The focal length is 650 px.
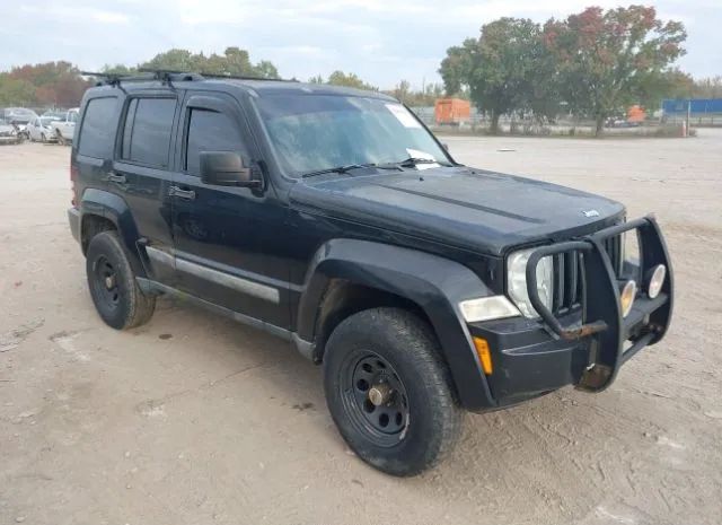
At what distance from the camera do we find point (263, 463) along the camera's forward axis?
340 centimetres

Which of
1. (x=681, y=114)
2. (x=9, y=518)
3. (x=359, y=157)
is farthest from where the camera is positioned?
(x=681, y=114)

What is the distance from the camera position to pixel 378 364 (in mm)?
3299

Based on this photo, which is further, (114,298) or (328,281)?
(114,298)

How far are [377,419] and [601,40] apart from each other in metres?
43.8

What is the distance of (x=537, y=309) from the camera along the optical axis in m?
2.82

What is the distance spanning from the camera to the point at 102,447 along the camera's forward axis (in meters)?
3.55

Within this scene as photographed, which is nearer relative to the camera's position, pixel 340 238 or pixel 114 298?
pixel 340 238

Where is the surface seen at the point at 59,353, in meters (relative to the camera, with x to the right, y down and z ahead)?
(-2.25, 0.68, 4.86)

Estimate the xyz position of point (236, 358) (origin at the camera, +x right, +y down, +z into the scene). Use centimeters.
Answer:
(-91, 70, 477)

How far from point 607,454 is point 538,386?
90cm

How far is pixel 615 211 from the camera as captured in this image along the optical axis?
3557 millimetres

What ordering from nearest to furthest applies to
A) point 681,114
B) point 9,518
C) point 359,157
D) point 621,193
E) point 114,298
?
point 9,518, point 359,157, point 114,298, point 621,193, point 681,114

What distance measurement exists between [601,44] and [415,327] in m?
43.6

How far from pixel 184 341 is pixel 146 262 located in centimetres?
71

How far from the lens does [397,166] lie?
4.20 metres

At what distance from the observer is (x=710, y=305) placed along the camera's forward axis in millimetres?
5691

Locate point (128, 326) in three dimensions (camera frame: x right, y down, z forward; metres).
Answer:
(-1.89, 0.52, 5.27)

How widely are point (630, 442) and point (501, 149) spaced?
25779 millimetres

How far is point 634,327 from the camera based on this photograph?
3.39 m

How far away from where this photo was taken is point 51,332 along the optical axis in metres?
5.31

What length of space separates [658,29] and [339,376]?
4435cm

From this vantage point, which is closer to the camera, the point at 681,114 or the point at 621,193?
the point at 621,193
